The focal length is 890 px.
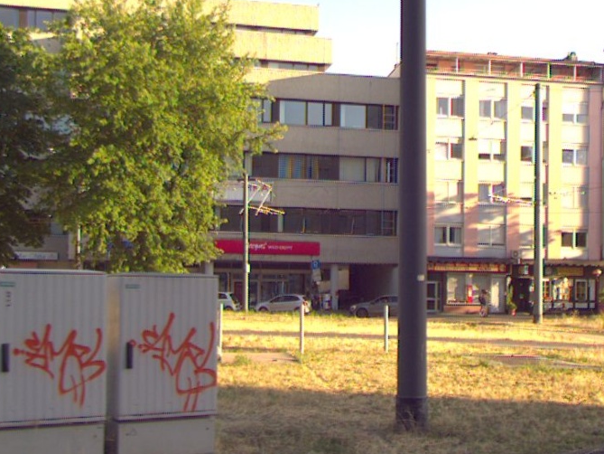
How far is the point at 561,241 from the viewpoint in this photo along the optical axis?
214ft

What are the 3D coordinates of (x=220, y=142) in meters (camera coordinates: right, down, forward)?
(-4.02, -4.00, 44.55)

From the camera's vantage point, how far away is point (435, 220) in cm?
6348

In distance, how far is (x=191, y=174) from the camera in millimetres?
45389

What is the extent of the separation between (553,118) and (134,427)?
62.5 meters

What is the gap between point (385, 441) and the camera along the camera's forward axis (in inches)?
313

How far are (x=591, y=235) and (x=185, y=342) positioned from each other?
62636 millimetres

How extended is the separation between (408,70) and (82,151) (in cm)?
3671

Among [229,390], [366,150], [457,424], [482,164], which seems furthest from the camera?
[366,150]

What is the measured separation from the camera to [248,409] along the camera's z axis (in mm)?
8859

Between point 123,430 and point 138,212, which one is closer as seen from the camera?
point 123,430

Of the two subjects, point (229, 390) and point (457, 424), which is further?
point (229, 390)

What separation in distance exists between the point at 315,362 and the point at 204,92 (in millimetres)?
30465

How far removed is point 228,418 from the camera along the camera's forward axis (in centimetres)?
823

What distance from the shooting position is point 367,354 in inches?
588

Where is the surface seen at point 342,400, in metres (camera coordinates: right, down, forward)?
(0.47, 1.91, 10.10)

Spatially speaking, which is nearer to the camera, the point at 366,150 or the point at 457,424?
the point at 457,424

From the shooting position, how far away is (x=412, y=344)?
8508mm

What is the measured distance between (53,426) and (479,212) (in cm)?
5940

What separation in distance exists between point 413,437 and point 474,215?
57.1m

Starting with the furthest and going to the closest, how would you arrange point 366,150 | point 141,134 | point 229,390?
1. point 366,150
2. point 141,134
3. point 229,390

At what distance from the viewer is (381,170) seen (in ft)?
228

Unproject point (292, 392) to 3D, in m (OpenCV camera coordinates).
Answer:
(-0.11, 1.87, 10.40)
